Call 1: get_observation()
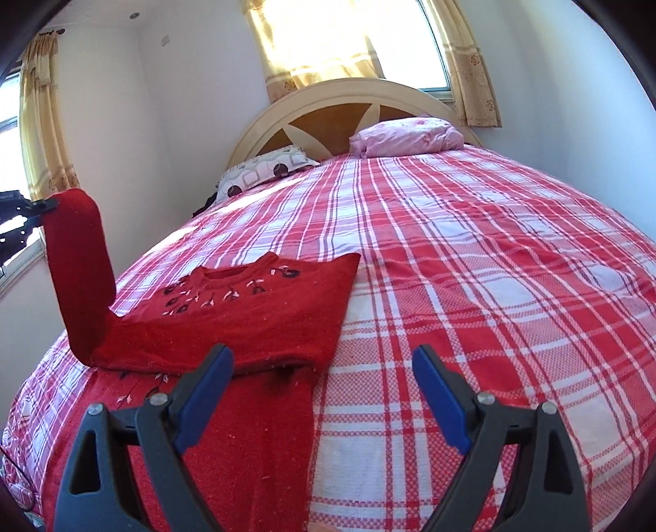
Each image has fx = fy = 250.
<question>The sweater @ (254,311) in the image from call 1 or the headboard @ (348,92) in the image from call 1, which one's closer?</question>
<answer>The sweater</answer>
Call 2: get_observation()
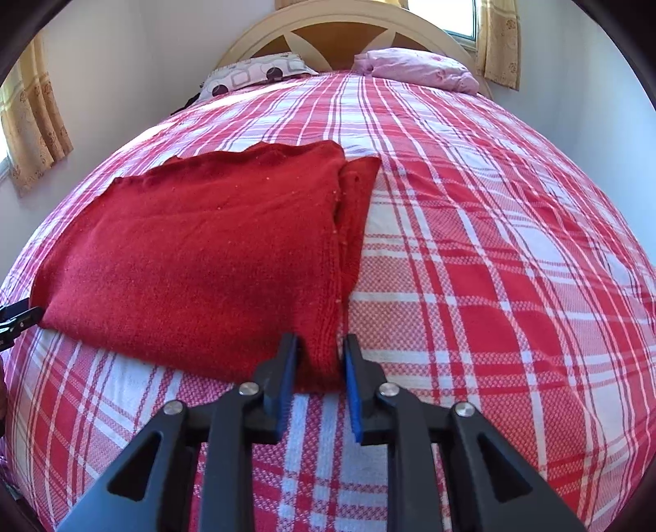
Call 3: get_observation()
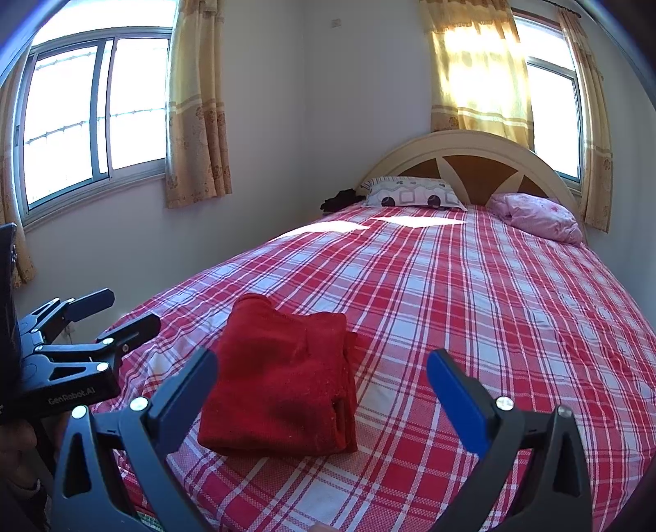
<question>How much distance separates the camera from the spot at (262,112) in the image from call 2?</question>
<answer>46.2 cm</answer>
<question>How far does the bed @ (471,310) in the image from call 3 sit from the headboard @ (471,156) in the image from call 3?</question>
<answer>140.8 cm</answer>
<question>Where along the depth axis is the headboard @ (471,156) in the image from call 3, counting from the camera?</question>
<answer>129.3 cm</answer>
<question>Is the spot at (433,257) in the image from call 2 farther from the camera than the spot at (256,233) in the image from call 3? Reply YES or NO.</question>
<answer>NO</answer>
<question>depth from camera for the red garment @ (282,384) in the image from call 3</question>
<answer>27.2 cm</answer>
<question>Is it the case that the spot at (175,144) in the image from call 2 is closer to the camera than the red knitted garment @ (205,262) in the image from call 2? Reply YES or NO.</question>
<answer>NO</answer>
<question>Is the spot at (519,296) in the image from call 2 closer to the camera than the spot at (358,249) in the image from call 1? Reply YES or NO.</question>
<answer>YES</answer>
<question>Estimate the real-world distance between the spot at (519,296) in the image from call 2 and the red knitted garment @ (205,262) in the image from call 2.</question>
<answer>19.8 cm</answer>
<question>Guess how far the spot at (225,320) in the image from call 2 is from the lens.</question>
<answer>12.4 cm</answer>
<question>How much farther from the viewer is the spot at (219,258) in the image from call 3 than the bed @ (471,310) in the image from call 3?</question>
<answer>109.0 cm</answer>
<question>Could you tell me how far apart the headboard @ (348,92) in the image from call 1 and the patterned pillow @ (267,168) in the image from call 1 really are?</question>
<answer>72.1 cm</answer>
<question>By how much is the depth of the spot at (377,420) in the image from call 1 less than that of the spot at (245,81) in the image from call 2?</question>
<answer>70.9 cm</answer>
